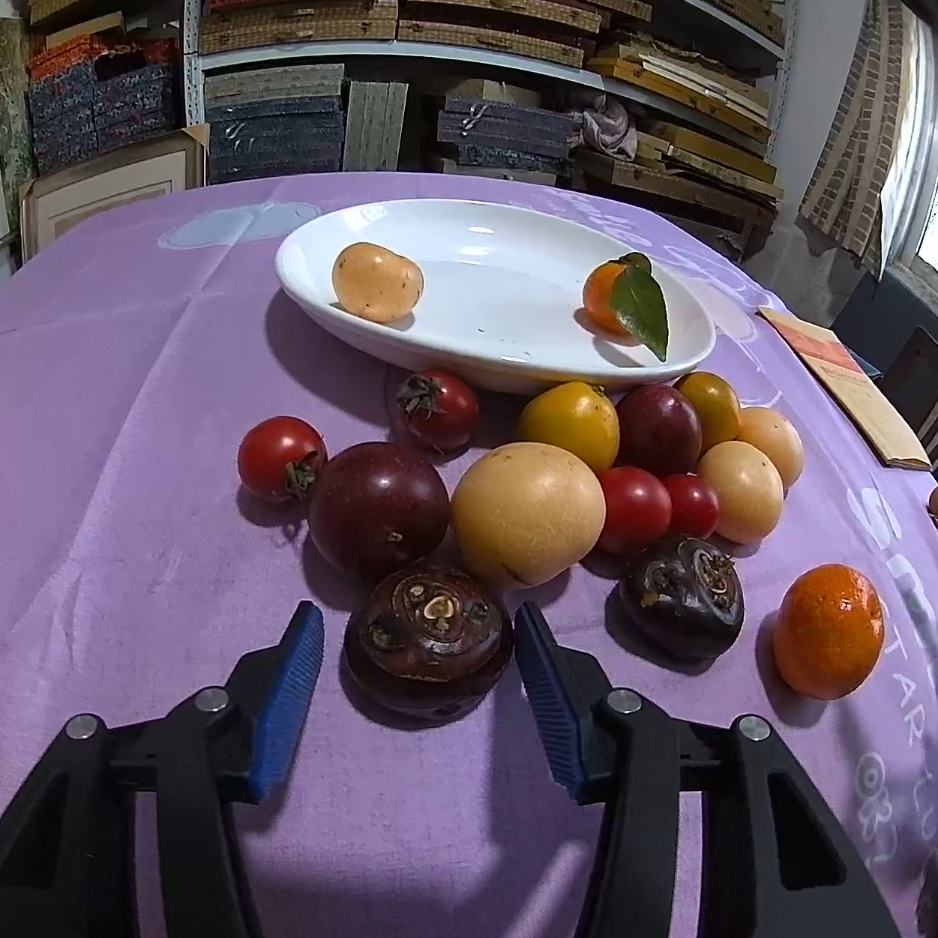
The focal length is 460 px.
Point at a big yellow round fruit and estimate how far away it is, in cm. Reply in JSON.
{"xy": [527, 514], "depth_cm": 11.5}
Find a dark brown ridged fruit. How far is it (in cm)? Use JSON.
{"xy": [427, 644], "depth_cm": 10.2}
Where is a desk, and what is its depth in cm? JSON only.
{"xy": [103, 374], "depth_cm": 20.3}
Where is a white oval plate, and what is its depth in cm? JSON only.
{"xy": [493, 359], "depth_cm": 15.6}
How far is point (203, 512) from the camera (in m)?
0.15
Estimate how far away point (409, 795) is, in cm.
9.9
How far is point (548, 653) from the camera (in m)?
0.09
